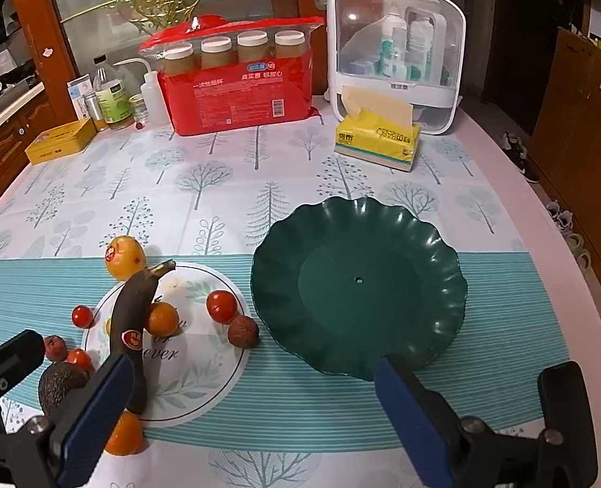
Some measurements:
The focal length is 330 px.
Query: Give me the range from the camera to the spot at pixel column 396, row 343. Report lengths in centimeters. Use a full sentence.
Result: The spot at pixel column 396, row 343 is at a depth of 30.4 centimeters.
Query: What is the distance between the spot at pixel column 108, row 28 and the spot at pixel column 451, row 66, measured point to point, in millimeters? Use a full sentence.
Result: The distance from the spot at pixel column 108, row 28 to the spot at pixel column 451, row 66 is 791 millimeters.
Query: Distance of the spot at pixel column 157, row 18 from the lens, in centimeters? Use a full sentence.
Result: From the lens, the spot at pixel column 157, row 18 is about 59.2 centimeters away.
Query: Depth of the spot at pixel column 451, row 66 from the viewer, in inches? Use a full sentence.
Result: Along the camera's viewing axis, the spot at pixel column 451, row 66 is 19.8 inches out.
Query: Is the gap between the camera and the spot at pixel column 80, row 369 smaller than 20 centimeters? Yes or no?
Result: No
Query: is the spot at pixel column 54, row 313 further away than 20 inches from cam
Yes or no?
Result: No
